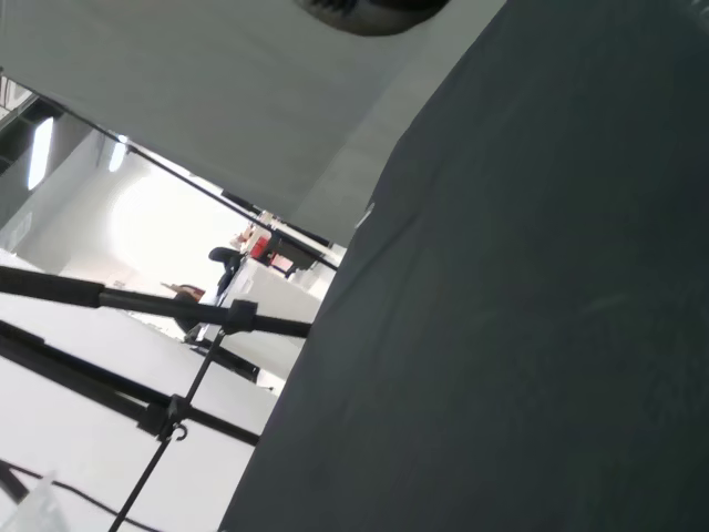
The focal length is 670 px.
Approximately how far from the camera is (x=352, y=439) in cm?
40.8

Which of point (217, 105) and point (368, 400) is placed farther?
point (217, 105)

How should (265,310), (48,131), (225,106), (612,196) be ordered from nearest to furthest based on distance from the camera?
1. (612,196)
2. (225,106)
3. (265,310)
4. (48,131)

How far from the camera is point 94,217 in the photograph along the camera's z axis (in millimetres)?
8476

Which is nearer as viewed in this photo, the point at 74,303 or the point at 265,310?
the point at 74,303

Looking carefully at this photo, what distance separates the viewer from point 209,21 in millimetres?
1833

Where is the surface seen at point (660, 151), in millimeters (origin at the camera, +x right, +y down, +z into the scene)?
(117, -45, 264)

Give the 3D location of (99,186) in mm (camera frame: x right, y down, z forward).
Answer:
(-3256, -1017, 8594)

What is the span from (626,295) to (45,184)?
30.061 feet

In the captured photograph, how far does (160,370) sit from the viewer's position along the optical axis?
2.415 metres

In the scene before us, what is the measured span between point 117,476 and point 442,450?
1920 millimetres

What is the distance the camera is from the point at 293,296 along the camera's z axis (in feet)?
9.469

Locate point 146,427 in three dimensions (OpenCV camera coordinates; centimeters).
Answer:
(-26.3, 20.0, 85.1)

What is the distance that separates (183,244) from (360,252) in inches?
323.14

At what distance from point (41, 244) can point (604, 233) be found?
8.868m

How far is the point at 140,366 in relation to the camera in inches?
93.44

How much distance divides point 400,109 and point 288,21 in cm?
41.1

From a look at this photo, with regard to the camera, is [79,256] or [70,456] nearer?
[70,456]

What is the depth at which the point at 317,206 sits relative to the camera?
2.450 meters

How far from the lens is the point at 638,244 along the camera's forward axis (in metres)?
0.241

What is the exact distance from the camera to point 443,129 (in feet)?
2.250

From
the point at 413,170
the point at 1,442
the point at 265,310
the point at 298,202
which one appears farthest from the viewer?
the point at 265,310

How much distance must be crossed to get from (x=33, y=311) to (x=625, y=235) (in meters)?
2.412
